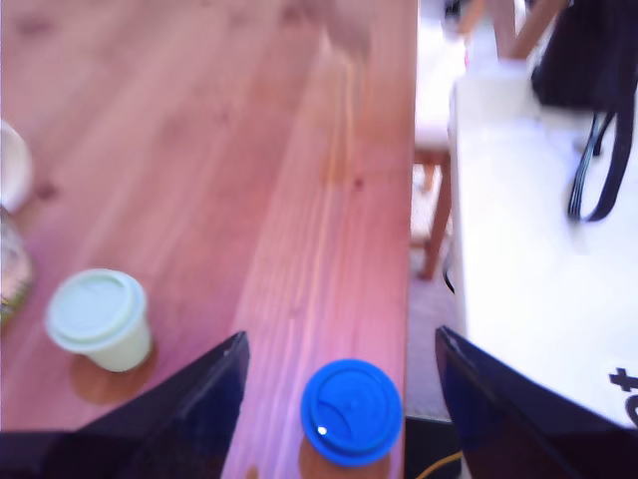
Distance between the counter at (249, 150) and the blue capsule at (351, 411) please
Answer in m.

approx. 0.200 m

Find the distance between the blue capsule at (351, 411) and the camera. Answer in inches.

approx. 6.2 in

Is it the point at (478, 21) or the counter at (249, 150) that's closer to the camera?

the counter at (249, 150)

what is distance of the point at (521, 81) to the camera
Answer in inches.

approx. 13.4 in

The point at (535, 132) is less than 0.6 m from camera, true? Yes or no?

yes

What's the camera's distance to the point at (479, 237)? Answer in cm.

approx. 25.0 cm

